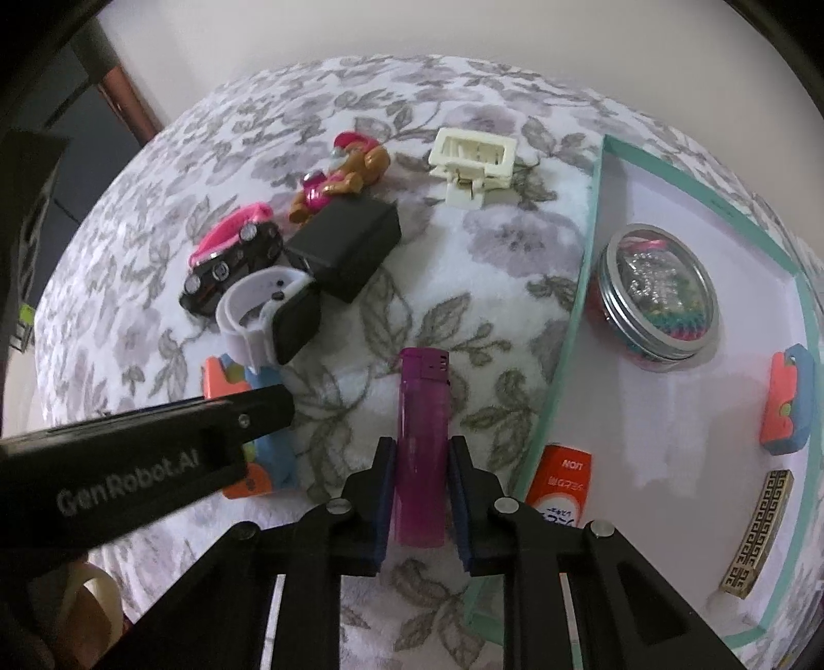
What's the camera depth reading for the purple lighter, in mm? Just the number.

112

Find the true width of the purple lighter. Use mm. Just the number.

18

